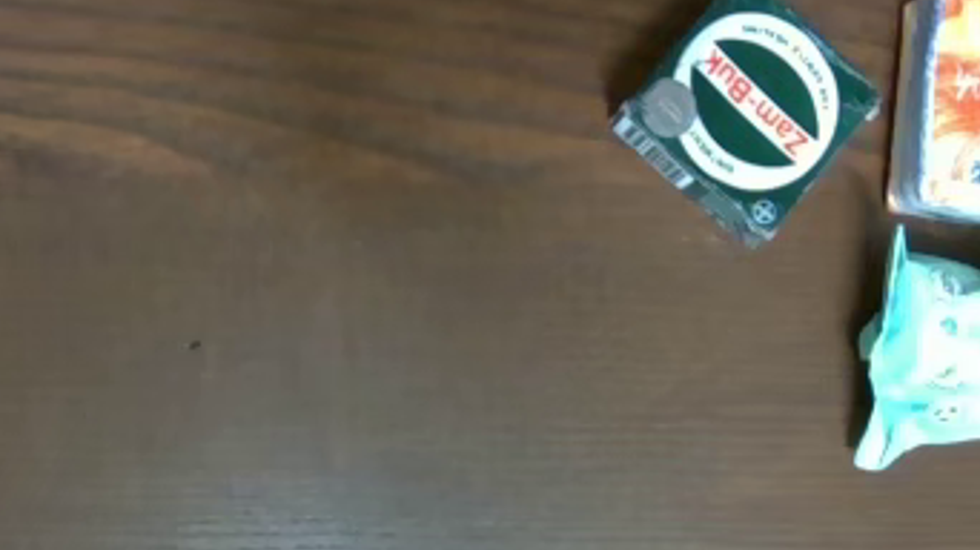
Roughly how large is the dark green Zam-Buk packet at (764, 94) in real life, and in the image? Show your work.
Actual size ≈ 6.6 cm
Opposite edges: (681, 188), (816, 36)
Apparent size = √((816 − 681)² + (188 − 36)²) = 203 px
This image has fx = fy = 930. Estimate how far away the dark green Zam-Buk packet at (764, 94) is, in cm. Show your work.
Depth = focal length × actual size / apparent size = 930 × 6.6 / 203 = 30.2 cm
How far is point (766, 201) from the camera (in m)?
0.299
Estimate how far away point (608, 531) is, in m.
0.323
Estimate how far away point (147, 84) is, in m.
0.292
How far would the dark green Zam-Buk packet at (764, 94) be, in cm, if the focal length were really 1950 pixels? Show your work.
Depth = focal length × actual size / apparent size = 1950 × 6.6 / 203 = 63.4 cm
